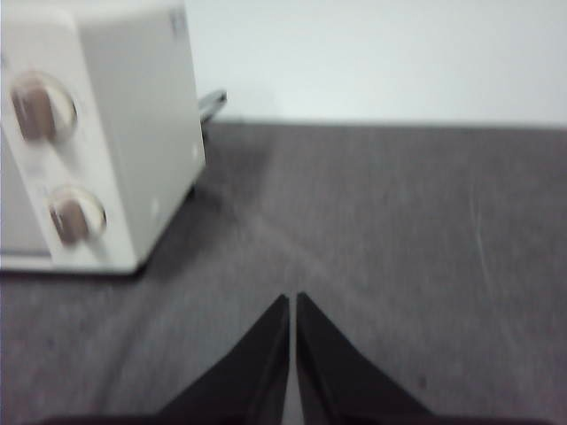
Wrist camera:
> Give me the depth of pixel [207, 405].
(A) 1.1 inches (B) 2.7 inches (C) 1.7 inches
B
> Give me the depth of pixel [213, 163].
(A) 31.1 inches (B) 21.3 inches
B
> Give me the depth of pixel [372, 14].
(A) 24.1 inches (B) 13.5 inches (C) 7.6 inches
A
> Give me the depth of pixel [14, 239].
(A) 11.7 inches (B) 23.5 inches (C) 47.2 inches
A
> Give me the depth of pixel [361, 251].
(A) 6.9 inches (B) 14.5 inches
B
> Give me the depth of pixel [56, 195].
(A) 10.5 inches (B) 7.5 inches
A
